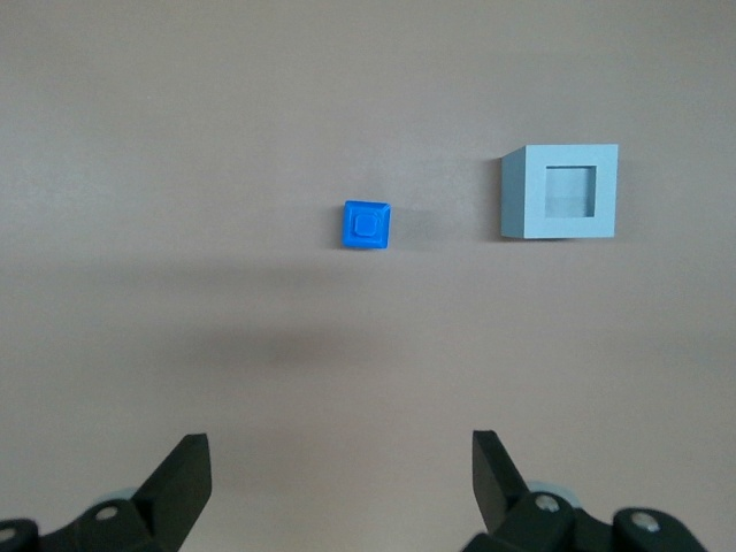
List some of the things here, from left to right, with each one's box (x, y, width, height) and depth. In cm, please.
1. small blue cube: [343, 200, 48, 48]; 43.3 cm
2. light blue box: [501, 144, 118, 95]; 44.2 cm

